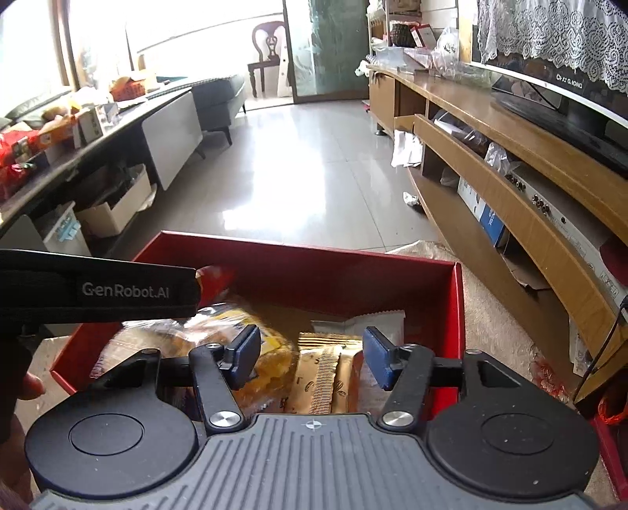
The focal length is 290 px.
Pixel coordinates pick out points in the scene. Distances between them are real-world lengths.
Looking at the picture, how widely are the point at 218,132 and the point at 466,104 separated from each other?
5.426 feet

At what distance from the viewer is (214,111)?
129.7 cm

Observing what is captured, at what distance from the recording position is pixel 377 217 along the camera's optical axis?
84.1 cm

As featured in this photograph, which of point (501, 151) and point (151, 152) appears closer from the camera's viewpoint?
point (501, 151)

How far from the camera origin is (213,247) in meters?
0.252

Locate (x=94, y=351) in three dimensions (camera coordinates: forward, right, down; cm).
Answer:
(19.1, -18.7, 7.3)

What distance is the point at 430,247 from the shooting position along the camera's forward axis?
0.300m

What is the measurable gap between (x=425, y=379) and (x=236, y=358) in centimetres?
6.1

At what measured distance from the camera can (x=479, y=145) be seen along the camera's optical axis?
0.479 metres

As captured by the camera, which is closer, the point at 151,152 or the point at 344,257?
the point at 344,257

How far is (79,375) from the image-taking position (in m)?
0.171

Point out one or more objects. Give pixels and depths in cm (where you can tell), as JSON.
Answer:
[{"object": "red box", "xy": [314, 267], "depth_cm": 23.1}, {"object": "white packet", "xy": [369, 322]}]

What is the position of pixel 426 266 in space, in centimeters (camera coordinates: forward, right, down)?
(19.9, 8.0, 0.0)

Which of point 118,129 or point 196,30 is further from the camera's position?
point 196,30

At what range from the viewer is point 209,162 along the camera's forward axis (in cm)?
131.6

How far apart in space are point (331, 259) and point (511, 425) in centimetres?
18.3

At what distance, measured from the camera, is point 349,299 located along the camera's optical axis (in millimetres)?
240

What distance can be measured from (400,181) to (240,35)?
2.997 meters
